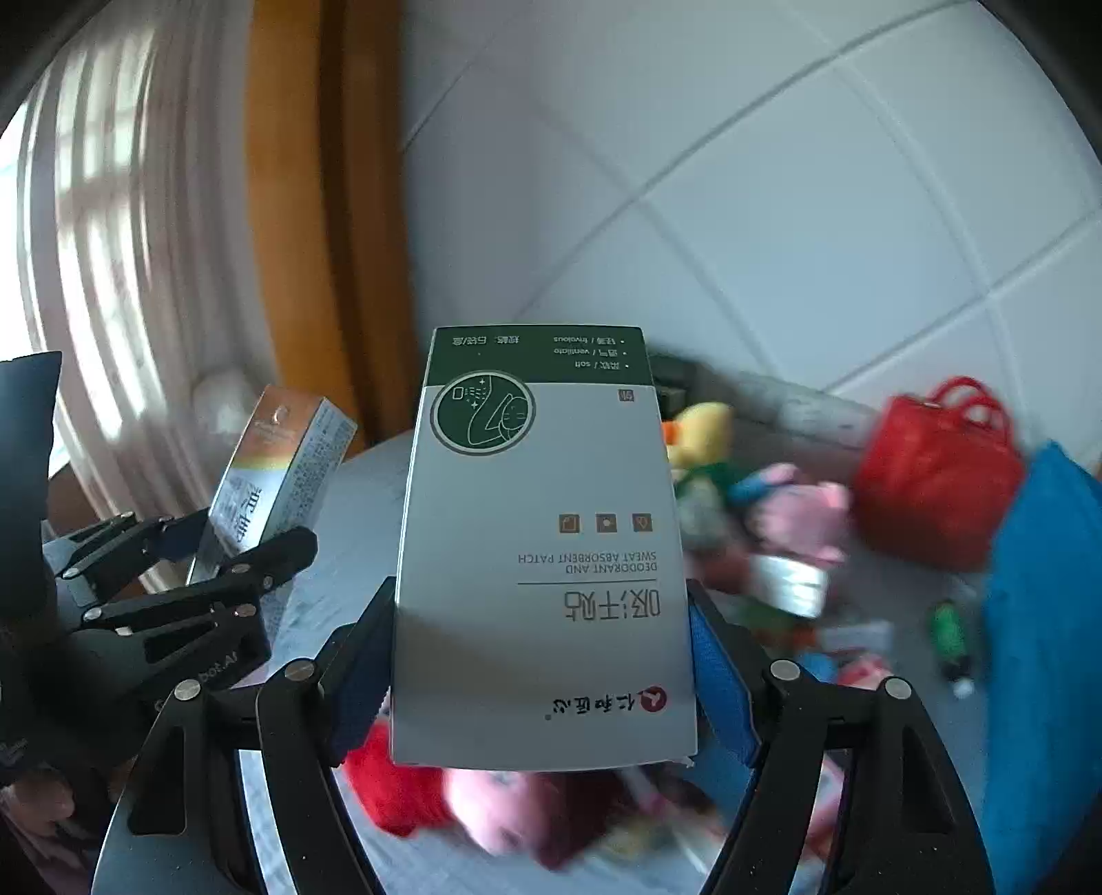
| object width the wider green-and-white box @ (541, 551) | 7 cm |
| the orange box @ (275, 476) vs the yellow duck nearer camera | The orange box |
